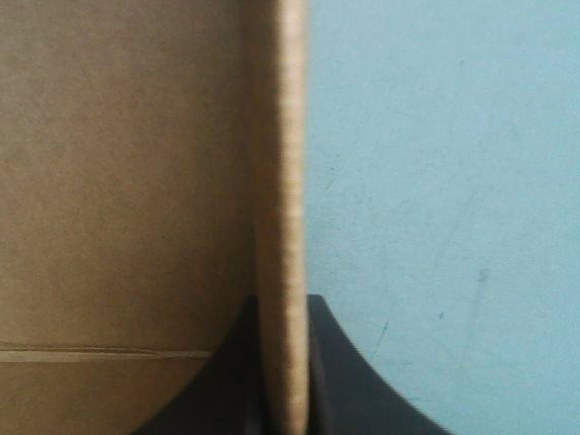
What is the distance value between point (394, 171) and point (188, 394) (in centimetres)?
24.8

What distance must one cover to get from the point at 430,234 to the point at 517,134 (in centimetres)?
8.5

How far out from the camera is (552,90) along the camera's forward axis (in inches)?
12.64

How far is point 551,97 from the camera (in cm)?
32.1

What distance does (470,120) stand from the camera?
0.315m

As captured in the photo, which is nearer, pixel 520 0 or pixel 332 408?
pixel 332 408

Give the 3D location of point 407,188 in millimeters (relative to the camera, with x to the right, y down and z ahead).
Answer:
(72, -18, 307)

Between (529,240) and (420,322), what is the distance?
8.5 cm

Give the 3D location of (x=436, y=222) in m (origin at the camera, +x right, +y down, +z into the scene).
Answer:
(0.090, 0.003, 0.310)

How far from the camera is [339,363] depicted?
0.088 metres

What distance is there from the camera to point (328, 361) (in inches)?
3.51

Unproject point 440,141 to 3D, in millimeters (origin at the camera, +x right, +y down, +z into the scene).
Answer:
(93, -47, 311)

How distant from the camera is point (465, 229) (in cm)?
31.3

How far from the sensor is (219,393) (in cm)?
7.9

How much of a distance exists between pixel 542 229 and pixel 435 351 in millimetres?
101

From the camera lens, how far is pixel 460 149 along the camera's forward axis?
31.3cm

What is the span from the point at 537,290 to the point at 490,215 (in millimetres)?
54

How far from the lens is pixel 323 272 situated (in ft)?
0.994

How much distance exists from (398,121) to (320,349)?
239 mm

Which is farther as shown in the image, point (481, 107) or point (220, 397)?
point (481, 107)
